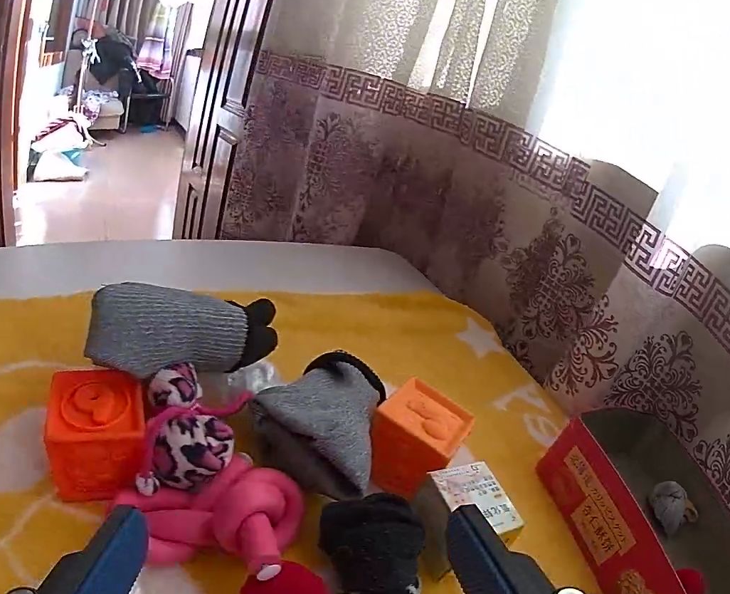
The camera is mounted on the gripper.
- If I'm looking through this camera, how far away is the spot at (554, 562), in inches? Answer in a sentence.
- The spot at (554, 562) appears at a camera distance of 9.6in.
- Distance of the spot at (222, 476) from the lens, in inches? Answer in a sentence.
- The range from the camera to the spot at (222, 476) is 7.7in.
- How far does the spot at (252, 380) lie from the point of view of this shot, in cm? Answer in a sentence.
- The spot at (252, 380) sits 26.6cm from the camera.
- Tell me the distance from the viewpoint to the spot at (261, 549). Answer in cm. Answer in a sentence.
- In camera coordinates, the spot at (261, 549) has a depth of 15.3cm.
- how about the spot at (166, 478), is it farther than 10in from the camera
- No.
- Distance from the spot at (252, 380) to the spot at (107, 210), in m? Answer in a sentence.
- Between the spot at (107, 210) and the spot at (252, 380), the distance is 2.399m.
